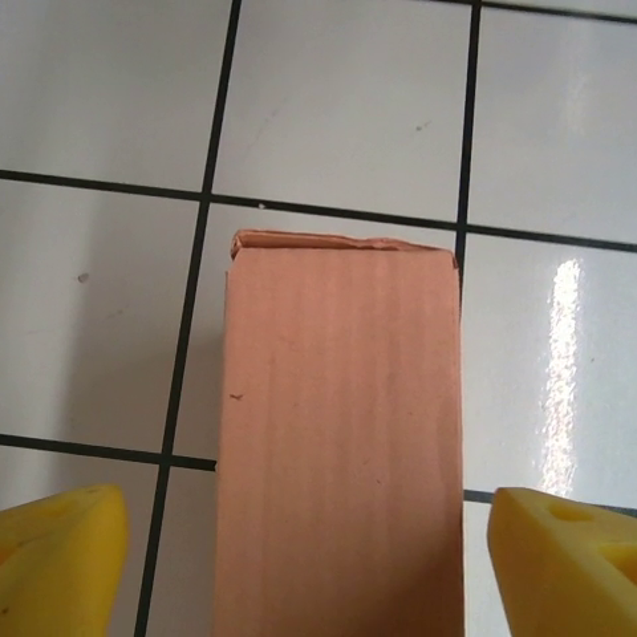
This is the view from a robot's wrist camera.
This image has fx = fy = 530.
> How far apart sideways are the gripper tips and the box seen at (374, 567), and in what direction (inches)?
right 0.4 in
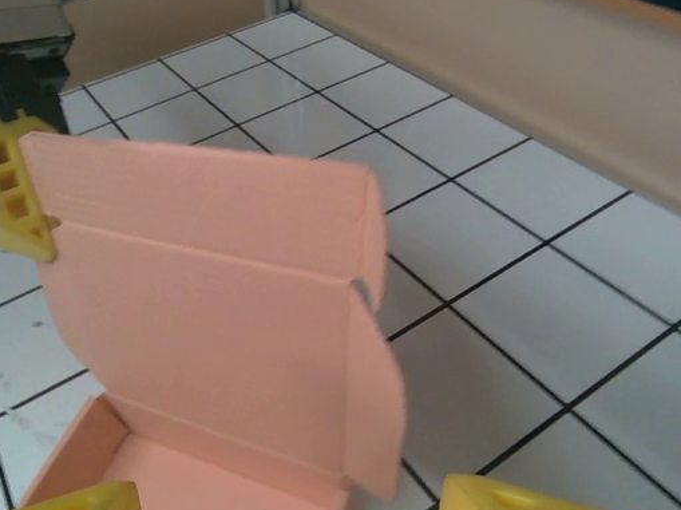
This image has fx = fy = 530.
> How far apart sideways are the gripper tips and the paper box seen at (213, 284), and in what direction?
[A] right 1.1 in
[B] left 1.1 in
[B]
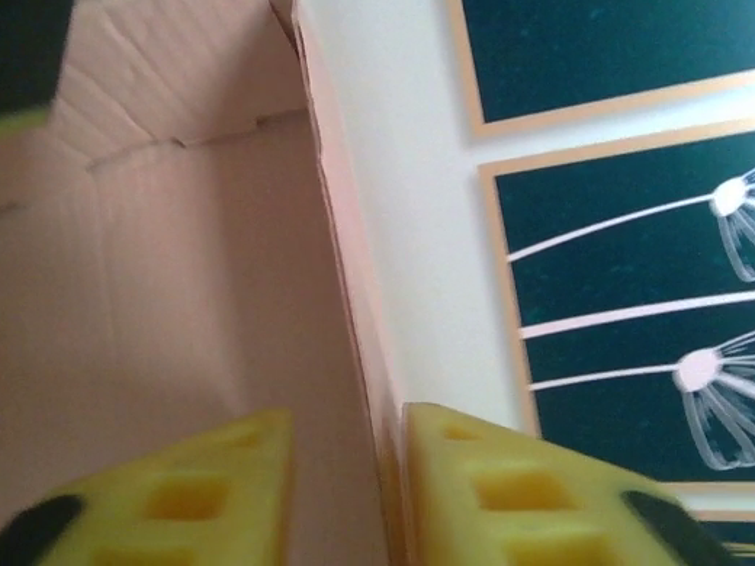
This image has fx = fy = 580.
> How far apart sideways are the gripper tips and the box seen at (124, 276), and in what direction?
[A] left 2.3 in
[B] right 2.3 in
[A]
